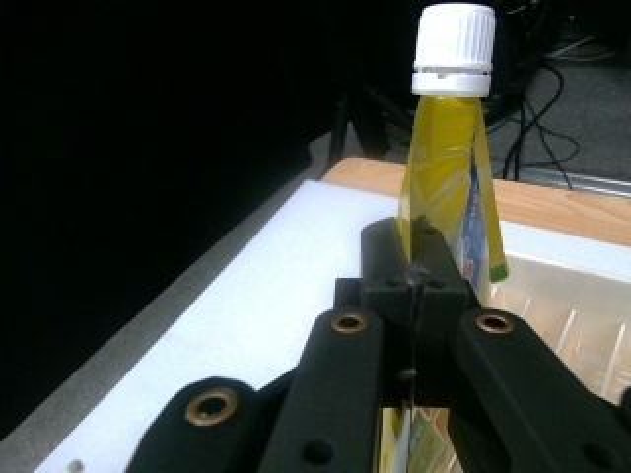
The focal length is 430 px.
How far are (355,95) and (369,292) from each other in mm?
1489

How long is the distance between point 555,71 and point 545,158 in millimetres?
605

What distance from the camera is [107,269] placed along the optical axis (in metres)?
1.02

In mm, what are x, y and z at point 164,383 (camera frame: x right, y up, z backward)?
(-151, -148, -446)

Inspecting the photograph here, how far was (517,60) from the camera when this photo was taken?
1.78 meters

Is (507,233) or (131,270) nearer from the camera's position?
(507,233)

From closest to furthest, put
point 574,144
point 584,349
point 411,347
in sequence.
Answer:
point 411,347, point 584,349, point 574,144

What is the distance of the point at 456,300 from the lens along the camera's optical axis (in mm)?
78

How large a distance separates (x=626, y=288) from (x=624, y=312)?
19 millimetres

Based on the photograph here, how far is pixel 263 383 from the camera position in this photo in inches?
15.72

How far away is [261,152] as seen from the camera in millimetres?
1232

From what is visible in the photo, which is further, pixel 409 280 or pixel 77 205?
pixel 77 205

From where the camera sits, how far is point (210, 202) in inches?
45.44

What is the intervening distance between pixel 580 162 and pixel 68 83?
148.7 cm

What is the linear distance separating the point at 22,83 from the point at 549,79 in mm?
1898

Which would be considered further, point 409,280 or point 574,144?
point 574,144

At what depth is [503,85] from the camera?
1747mm

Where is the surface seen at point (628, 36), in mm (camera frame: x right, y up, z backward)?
(1320, 847, -1683)

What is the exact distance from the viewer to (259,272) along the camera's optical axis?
0.51 metres

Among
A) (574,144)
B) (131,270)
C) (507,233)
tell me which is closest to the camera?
(507,233)

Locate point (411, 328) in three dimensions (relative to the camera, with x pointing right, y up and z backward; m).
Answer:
(0.019, -0.018, -0.082)

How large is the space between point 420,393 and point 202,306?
449mm

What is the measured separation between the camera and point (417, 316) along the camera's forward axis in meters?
0.08
